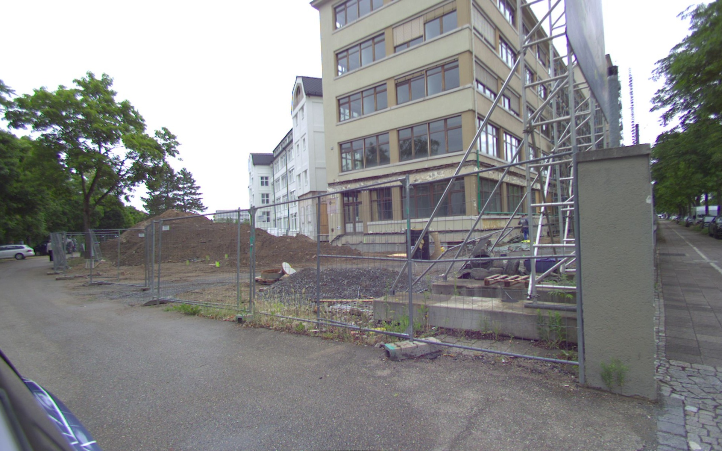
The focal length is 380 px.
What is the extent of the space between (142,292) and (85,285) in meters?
4.85

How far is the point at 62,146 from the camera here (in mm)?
23880

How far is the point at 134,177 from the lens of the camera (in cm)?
2205

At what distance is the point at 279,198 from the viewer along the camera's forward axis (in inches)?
3050

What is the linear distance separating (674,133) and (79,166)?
33.8 m

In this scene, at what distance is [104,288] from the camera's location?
13657 mm

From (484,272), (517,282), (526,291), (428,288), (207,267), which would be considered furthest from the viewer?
(207,267)

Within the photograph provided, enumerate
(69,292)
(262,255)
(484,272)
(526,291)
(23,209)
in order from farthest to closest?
1. (23,209)
2. (262,255)
3. (69,292)
4. (484,272)
5. (526,291)

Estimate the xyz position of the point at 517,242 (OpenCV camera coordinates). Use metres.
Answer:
(10.12, 1.11, 23.36)

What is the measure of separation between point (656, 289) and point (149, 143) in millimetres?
27075

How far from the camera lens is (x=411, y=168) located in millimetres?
27357

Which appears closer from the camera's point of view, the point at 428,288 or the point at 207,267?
the point at 428,288

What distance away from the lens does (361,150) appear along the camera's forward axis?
30460 mm

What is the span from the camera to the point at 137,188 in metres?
22.5

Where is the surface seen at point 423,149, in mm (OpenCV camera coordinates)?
(6691, -7137, 36926)

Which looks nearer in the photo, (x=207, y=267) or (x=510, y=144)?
(x=207, y=267)

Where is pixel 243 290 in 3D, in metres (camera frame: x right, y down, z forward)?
(-3.15, 1.81, 10.51)

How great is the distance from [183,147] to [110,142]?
197 inches

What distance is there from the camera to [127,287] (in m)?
12.3

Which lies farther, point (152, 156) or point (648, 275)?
point (152, 156)

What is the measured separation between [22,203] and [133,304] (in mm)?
29769

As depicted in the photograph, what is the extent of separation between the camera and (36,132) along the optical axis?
908 inches

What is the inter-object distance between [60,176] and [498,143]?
29.4 meters
